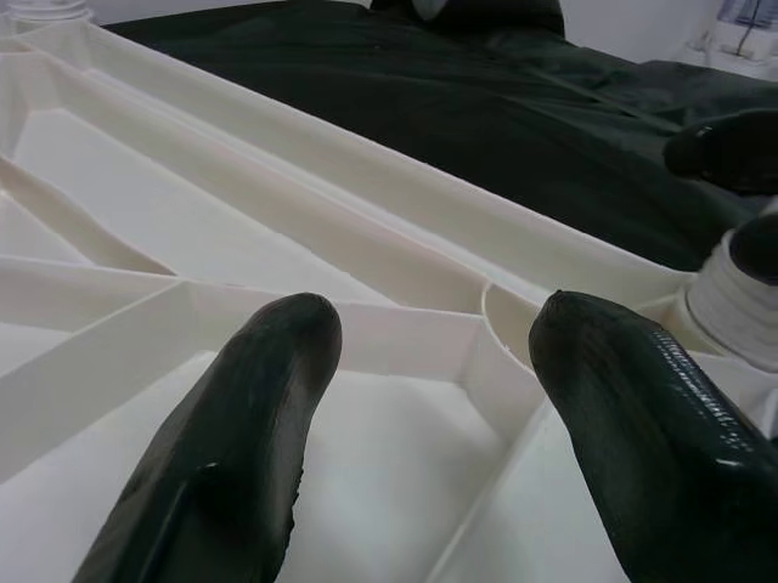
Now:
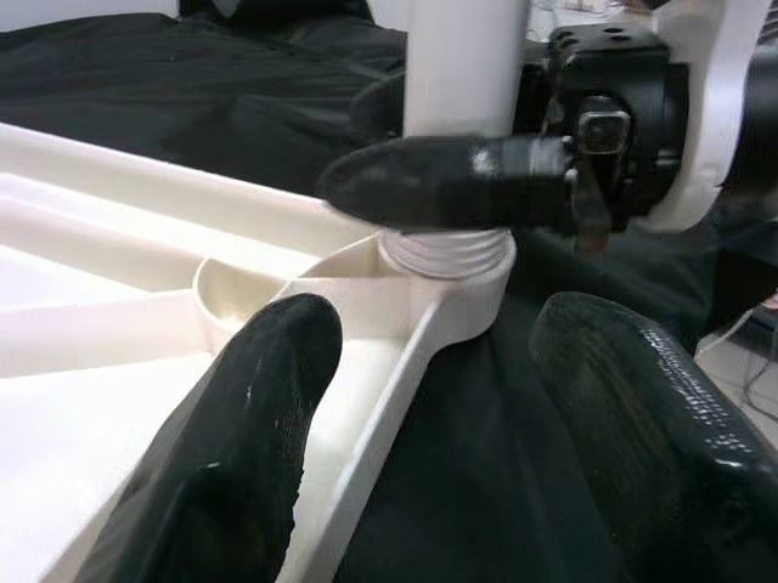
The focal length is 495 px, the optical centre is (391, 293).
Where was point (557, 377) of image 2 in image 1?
on the gripper
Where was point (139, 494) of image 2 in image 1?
on the gripper
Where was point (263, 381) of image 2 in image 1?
on the gripper
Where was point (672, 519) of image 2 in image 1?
on the gripper
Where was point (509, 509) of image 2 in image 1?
out of view
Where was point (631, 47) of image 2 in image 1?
out of view
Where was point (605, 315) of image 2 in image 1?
on the gripper
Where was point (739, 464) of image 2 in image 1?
on the gripper
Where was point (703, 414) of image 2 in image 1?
on the gripper
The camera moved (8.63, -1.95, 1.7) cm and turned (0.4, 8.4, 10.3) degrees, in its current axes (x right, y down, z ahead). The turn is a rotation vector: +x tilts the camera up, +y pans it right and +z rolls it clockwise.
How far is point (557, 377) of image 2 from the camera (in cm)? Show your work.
Match in image 1: it moves with the camera, so can't triangulate
Depth ≈ 9.1 cm
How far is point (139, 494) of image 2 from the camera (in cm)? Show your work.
Match in image 1: it moves with the camera, so can't triangulate
Depth ≈ 5.7 cm
